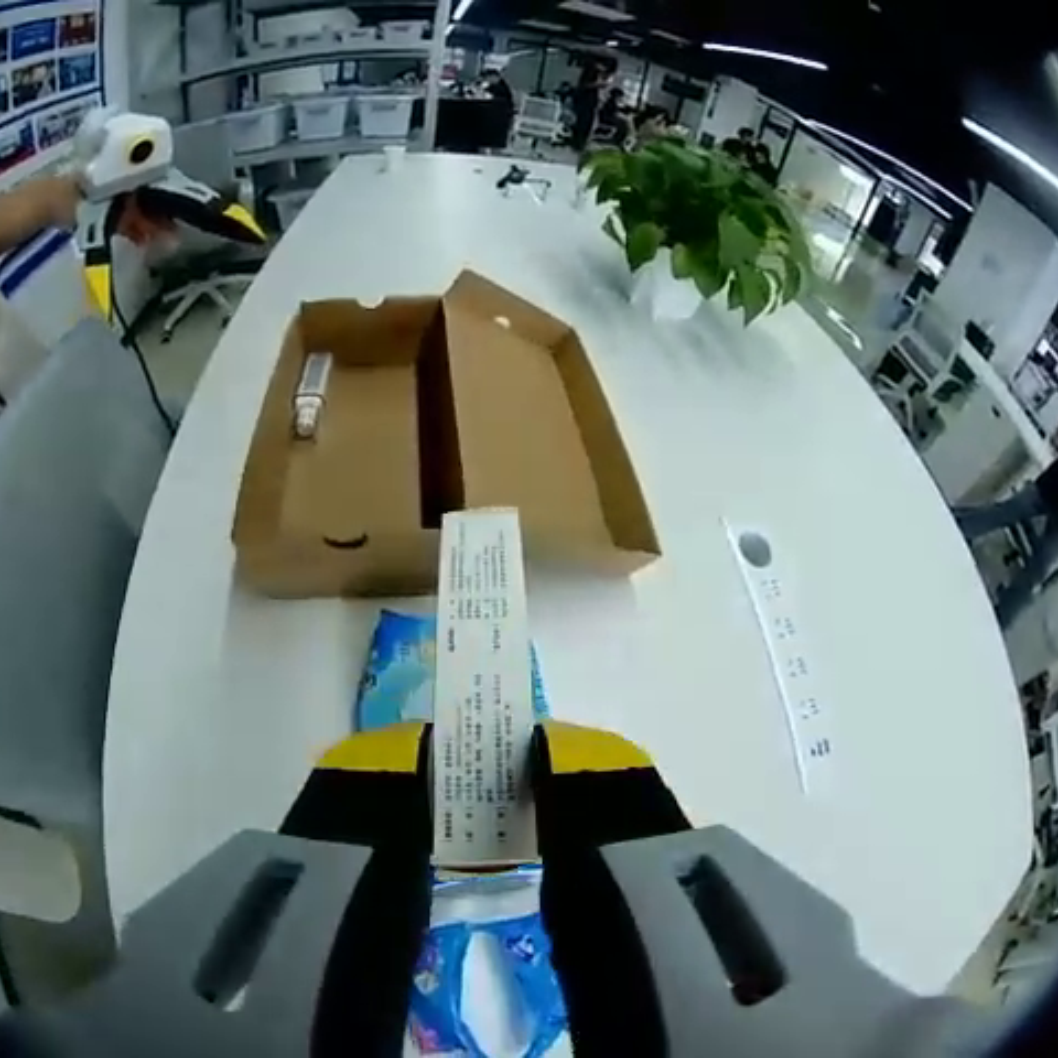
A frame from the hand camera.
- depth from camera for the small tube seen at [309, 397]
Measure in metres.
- 0.422 metres
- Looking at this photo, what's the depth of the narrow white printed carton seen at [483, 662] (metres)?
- 0.130 metres
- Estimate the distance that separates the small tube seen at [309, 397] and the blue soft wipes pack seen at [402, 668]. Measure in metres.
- 0.283 metres
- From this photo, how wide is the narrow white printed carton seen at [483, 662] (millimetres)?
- 28 millimetres
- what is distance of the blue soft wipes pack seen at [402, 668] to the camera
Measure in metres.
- 0.284 metres
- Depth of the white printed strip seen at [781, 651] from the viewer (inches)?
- 13.9 inches
